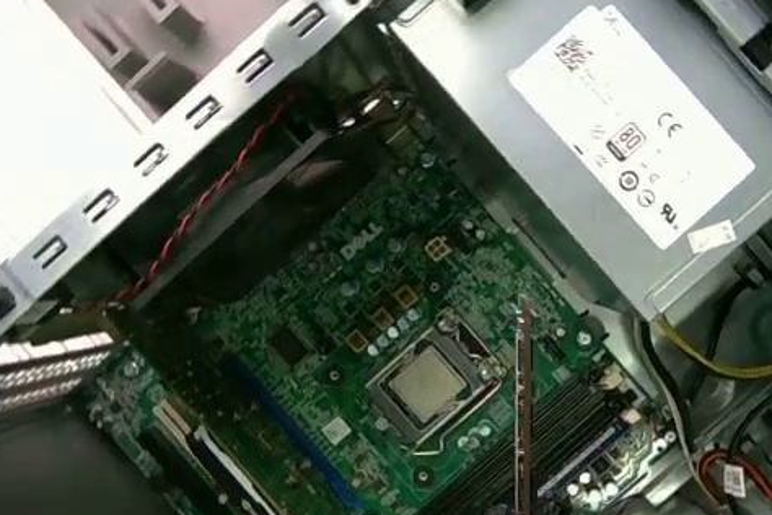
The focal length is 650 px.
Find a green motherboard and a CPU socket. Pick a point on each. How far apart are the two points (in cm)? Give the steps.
Green motherboard: pixel (367, 354), depth: about 35.9 cm
CPU socket: pixel (447, 372), depth: about 35.3 cm
Gap in the image plane: about 4.5 cm
Depth gap = 35.9 - 35.3 = 0.6 cm
Distance = sqrt(gap in the image plane^2 + depth gap^2) = sqrt(4.5^2 + 0.6^2) = 4.5 cm
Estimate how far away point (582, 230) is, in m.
0.217
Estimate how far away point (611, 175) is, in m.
0.216
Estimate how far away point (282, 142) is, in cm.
21.7
